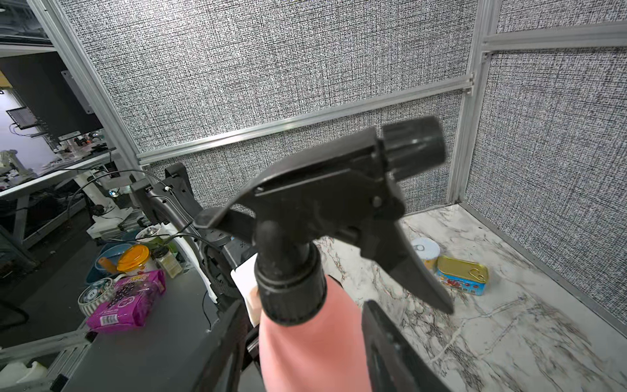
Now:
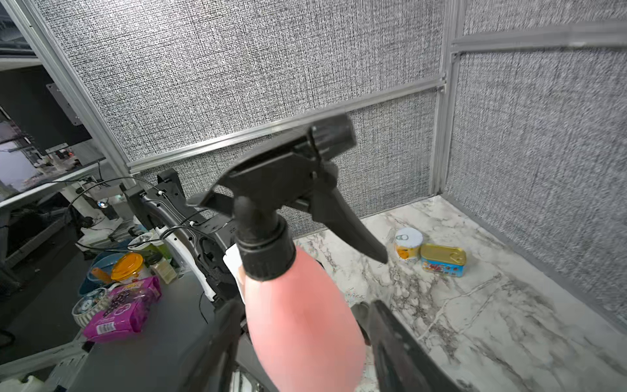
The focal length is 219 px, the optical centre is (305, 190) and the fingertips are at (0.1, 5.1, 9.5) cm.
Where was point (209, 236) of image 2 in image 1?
[215, 247]
